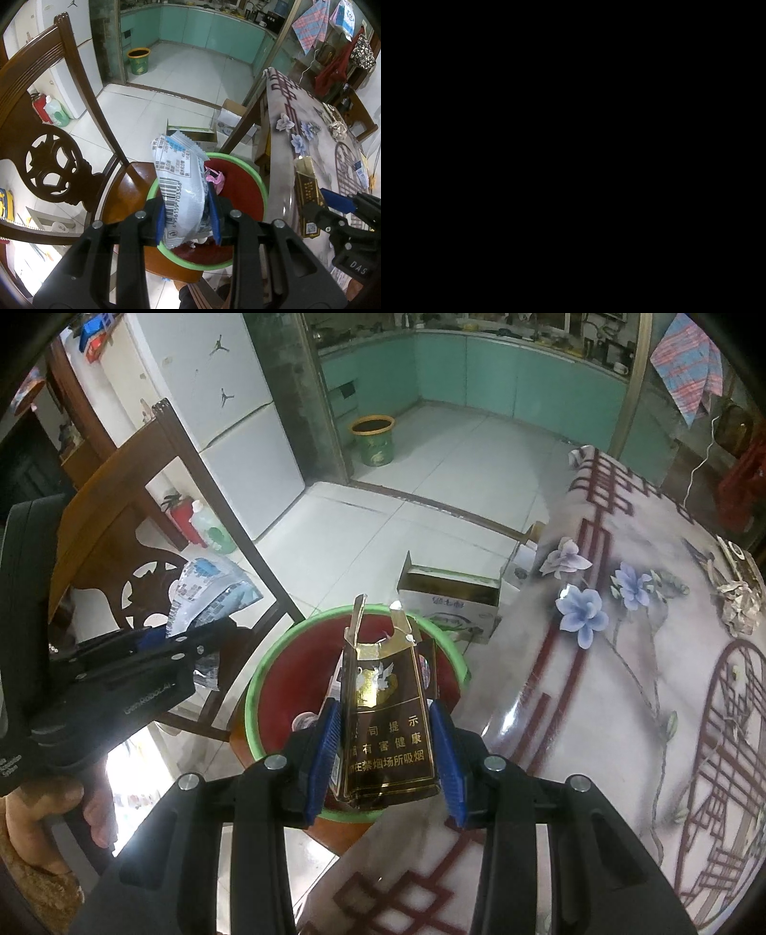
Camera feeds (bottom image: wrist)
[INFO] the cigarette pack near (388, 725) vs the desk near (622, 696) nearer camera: The cigarette pack.
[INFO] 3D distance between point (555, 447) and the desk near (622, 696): 221.3 cm.
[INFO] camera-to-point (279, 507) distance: 145.3 cm.
